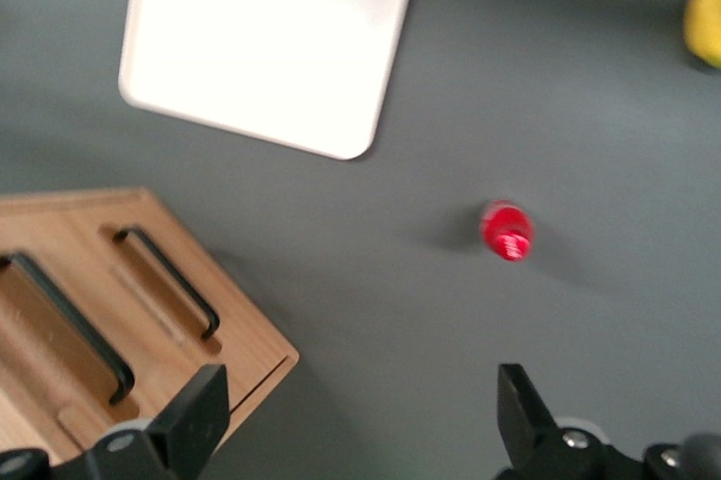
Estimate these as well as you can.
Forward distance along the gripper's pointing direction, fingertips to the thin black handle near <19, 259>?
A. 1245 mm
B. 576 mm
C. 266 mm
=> C
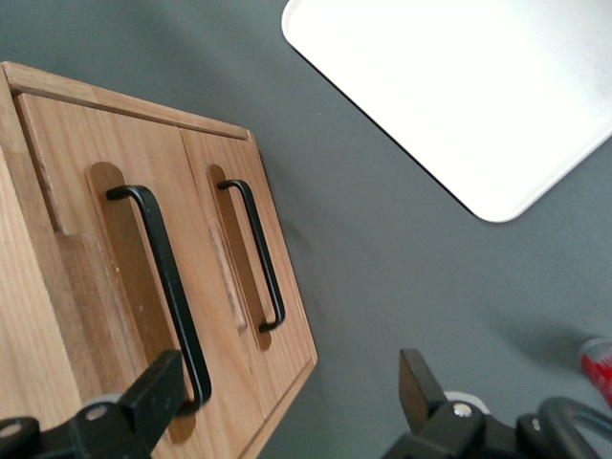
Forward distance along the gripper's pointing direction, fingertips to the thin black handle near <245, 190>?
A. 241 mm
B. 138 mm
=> A
